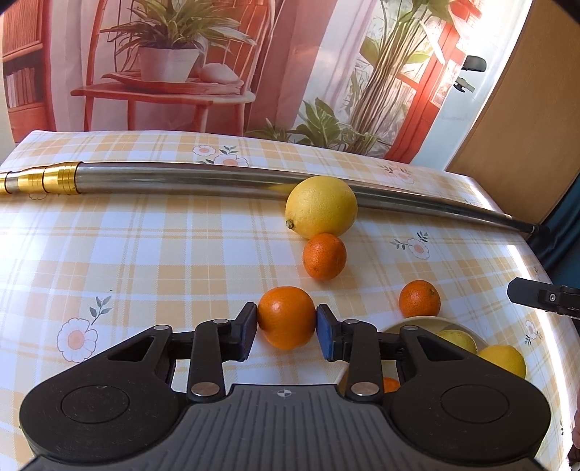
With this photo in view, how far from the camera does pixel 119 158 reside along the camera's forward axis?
247mm

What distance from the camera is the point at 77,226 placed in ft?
0.580

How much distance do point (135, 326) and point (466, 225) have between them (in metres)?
0.432

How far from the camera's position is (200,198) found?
0.236 meters

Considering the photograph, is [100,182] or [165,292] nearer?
[165,292]

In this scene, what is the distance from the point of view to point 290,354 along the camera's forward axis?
165mm

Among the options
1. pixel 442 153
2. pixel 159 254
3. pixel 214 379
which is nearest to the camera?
pixel 214 379

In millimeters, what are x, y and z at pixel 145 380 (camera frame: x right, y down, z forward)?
(-37, 36, 59)

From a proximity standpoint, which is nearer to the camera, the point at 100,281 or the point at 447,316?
the point at 100,281

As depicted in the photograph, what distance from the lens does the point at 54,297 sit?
0.135 meters

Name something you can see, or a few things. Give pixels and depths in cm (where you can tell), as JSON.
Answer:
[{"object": "bowl", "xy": [428, 323]}, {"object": "mandarin", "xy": [286, 317], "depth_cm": 13.6}]

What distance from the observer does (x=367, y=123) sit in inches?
25.16

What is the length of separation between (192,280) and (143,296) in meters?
0.037

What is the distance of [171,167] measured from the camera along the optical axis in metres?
0.216

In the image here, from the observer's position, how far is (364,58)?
505mm

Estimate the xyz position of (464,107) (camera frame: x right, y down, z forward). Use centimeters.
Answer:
(69.4, -53.2, 78.1)

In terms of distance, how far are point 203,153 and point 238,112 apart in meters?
0.367

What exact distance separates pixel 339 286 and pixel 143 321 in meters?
0.148
